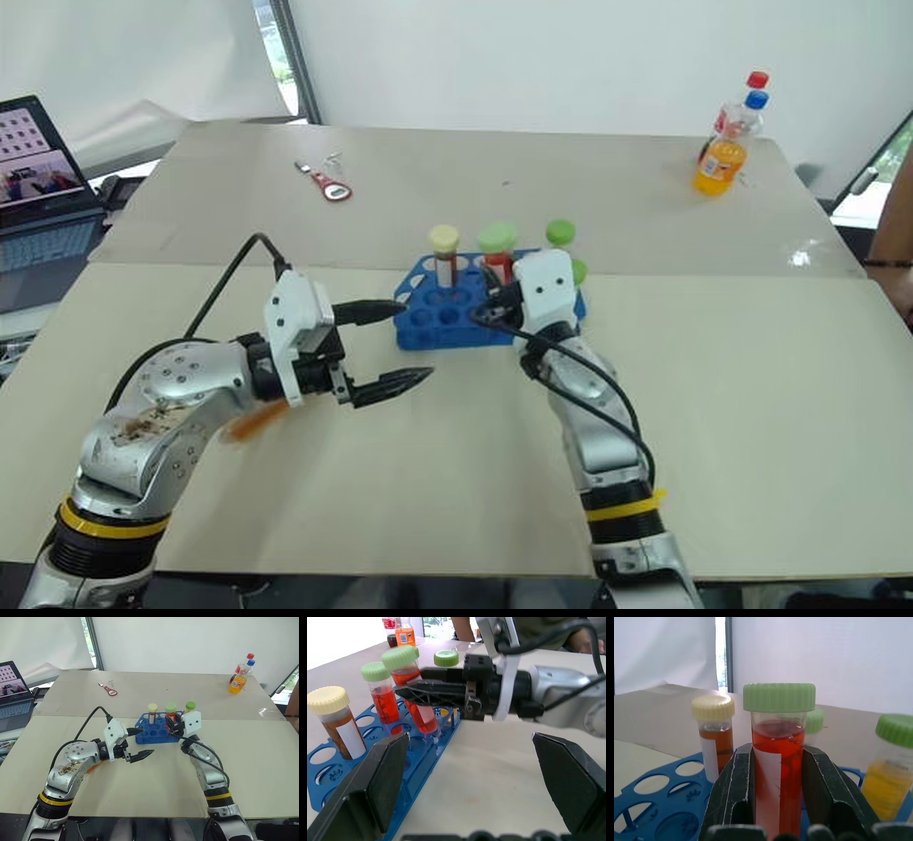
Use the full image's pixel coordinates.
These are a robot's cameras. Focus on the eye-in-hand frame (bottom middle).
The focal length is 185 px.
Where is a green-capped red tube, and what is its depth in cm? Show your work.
Pixel: (380, 694)
Opposite edges: (371, 662), (395, 721)
Apparent size = √((395 - 371)² + (721 - 662)²) = 64 px
True size ≈ 8.0 cm
Distance from the camera = focal length × true size / apparent size = 185 × 8.0 / 64 = 23.1 cm
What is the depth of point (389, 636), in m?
0.697
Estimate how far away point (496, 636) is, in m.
0.158
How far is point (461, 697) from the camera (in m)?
0.187
